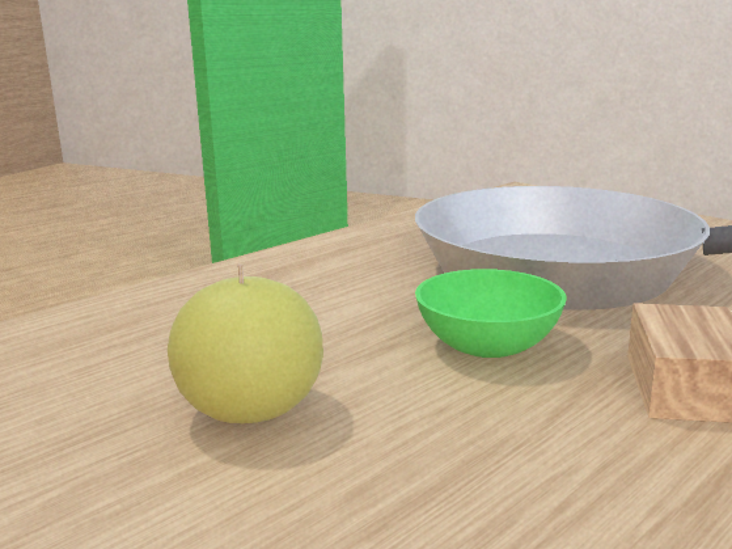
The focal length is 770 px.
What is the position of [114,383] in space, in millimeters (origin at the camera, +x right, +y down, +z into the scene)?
(-151, 65, 473)

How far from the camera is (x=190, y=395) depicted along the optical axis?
0.40m

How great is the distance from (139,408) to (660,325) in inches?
11.91

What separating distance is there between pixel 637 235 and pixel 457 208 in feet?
0.54

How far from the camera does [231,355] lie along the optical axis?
0.38 metres

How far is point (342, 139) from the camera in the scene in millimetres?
2698

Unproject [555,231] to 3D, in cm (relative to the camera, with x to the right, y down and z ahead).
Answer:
(18.3, -4.2, 74.0)

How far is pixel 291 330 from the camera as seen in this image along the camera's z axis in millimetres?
395

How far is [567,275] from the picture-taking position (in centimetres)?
53.9

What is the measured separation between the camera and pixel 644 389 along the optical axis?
1.405ft

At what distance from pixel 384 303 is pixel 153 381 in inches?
7.36

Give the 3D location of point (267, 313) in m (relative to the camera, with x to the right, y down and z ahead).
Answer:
(-0.049, 0.020, 0.392)

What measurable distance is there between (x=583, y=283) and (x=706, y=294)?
12.0 cm

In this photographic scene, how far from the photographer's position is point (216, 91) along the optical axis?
7.587 ft

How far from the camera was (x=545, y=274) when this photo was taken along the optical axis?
0.54 metres

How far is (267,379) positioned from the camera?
388mm

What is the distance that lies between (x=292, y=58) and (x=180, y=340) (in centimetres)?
220.4
